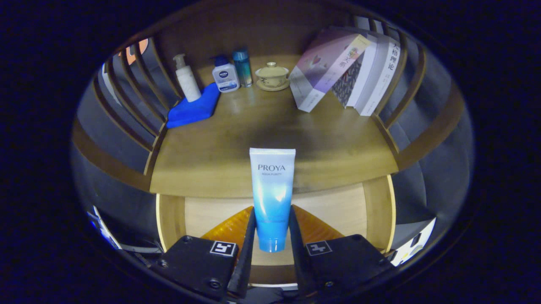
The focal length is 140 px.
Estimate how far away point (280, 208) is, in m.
0.12
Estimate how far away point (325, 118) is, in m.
0.26
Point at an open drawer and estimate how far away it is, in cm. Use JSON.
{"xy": [338, 211], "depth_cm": 26.3}
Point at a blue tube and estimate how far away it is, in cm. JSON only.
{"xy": [273, 190], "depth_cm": 11.7}
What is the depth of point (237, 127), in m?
0.26
